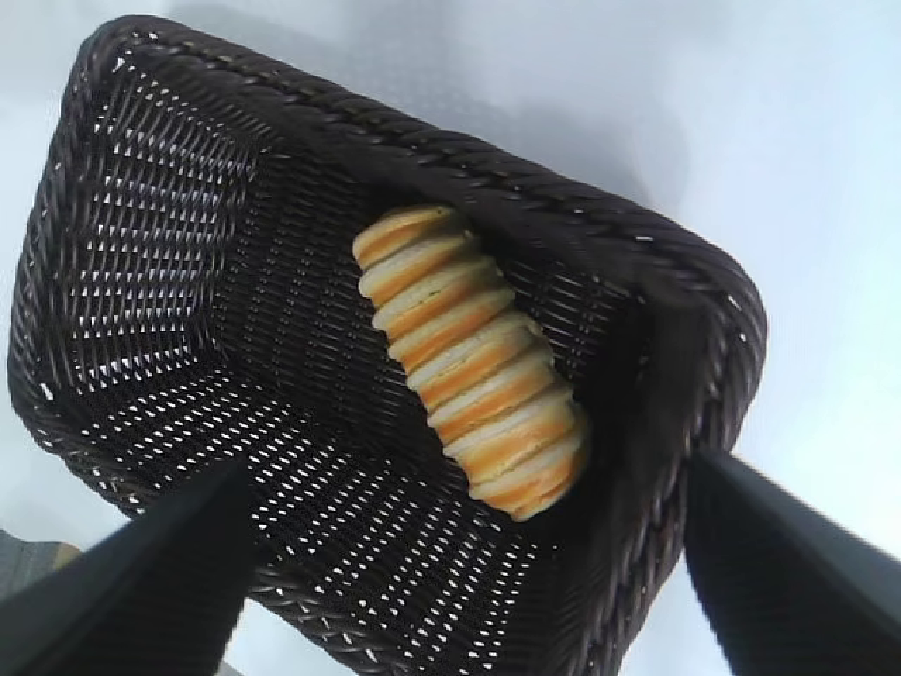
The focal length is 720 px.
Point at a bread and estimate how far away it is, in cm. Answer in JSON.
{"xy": [470, 358], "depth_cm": 29.8}
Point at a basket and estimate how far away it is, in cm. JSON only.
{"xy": [711, 311], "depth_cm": 21.5}
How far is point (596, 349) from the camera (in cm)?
34.0
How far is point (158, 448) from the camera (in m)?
0.336
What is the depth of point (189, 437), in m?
0.347
